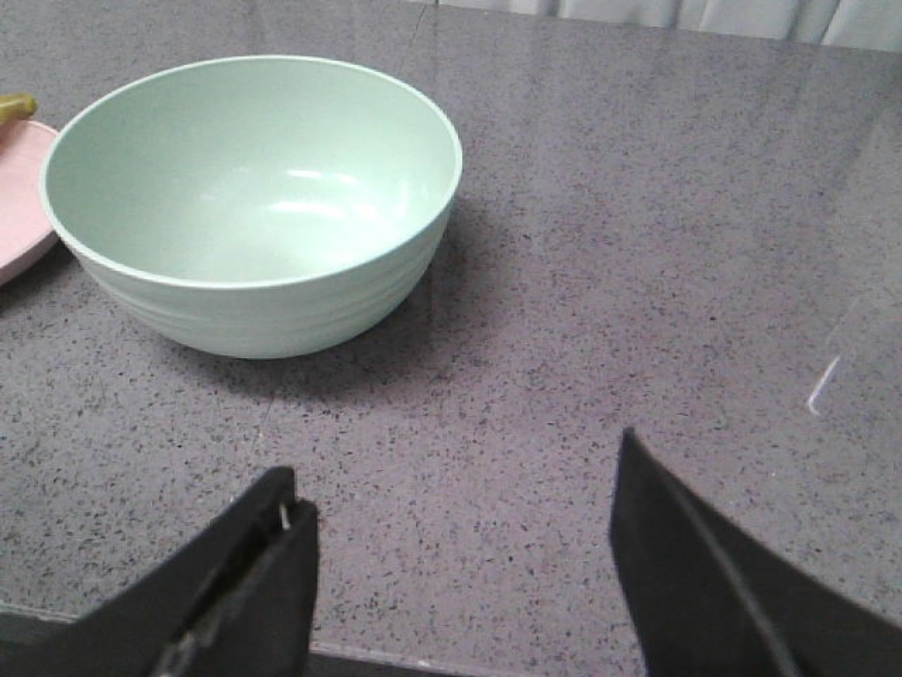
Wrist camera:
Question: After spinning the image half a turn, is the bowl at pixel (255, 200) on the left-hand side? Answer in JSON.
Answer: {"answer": "no"}

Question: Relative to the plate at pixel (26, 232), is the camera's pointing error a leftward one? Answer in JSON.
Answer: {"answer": "no"}

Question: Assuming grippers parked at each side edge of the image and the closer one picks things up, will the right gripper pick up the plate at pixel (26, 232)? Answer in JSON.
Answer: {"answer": "no"}

